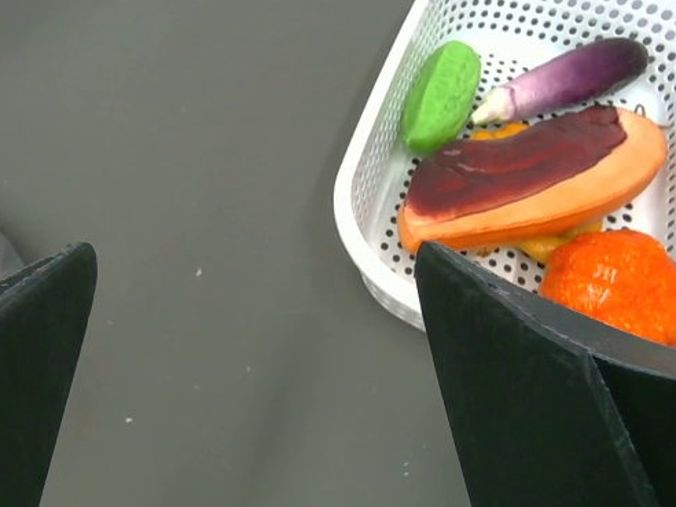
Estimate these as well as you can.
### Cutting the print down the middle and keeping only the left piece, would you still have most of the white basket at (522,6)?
No.

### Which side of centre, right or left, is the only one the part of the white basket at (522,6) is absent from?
Left.

